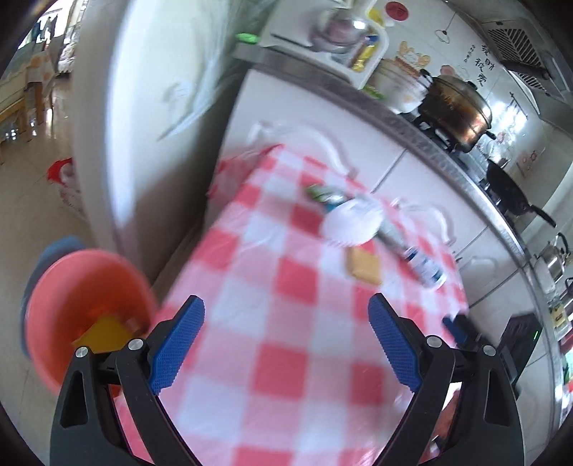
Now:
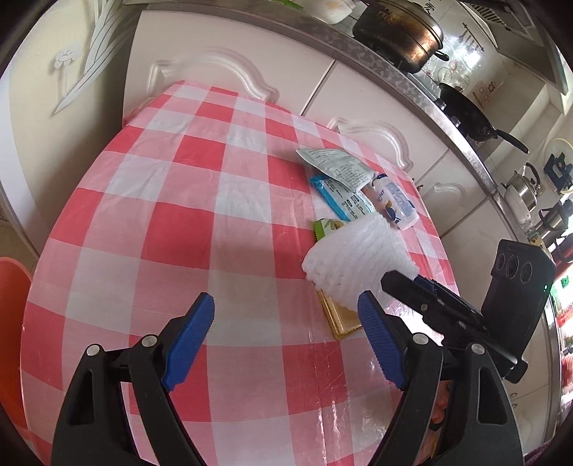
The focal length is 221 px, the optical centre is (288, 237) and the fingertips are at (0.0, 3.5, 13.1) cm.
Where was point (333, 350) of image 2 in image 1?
[361, 372]
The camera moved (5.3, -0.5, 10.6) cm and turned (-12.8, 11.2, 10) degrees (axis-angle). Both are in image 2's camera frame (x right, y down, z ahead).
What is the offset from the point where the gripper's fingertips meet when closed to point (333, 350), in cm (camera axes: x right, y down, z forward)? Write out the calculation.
In image 1: (361, 372)
Lens distortion: too large to triangulate
Depth by eye ≈ 16.8 cm
Right of the camera ≈ 3.9 cm
Down from the camera ≈ 9.7 cm
From the fingertips = (right, down, depth) - fingertips = (3.9, 9.7, 16.8) - (0.0, 3.5, 13.1) = (3.9, 6.2, 3.7) cm
Between the fingers? no
